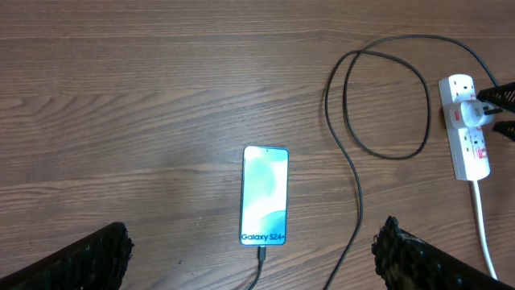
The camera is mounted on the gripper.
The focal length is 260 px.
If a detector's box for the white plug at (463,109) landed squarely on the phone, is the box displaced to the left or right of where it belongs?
Left.
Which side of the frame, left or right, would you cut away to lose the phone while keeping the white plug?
Left.
